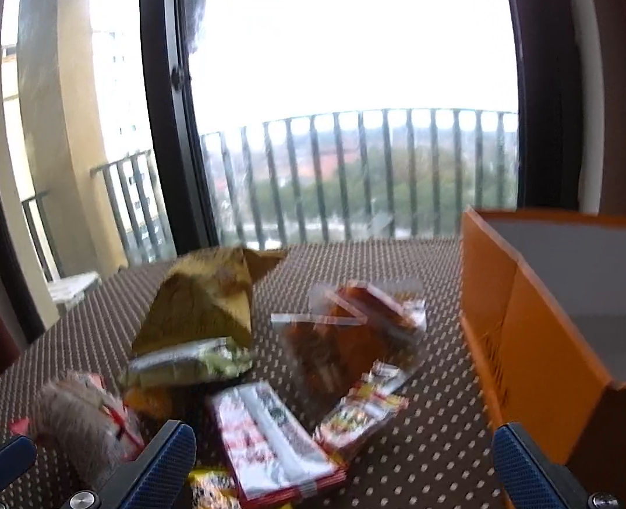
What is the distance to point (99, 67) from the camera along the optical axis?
1.71 m

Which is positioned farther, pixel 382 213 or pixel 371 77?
pixel 382 213

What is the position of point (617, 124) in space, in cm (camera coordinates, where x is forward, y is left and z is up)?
(44.4, -52.6, 27.0)

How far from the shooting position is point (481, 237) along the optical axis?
0.23 meters

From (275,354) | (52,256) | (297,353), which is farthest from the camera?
(52,256)

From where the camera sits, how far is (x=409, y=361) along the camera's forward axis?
0.911 ft

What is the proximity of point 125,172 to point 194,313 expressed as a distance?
7.374 feet

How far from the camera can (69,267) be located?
2210 mm

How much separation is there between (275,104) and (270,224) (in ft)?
0.88

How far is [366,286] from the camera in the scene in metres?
0.32

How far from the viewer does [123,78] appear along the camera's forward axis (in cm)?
169.0

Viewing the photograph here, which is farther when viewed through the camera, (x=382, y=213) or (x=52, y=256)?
(x=52, y=256)

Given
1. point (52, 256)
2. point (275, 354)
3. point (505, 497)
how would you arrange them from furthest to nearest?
point (52, 256) → point (275, 354) → point (505, 497)

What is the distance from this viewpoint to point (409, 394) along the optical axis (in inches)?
9.50

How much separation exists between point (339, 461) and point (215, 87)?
2.447ft

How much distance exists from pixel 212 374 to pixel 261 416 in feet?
0.16

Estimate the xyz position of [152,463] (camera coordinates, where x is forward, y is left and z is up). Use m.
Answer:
(0.074, 0.043, -0.051)

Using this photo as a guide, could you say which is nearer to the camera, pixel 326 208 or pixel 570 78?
pixel 570 78

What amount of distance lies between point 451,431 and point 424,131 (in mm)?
620

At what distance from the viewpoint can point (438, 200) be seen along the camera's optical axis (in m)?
0.73

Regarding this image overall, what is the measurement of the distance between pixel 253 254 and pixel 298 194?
40.7cm

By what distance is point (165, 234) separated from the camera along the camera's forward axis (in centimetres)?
227.9

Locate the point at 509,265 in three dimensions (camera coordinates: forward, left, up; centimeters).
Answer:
(17.8, -10.7, -0.3)
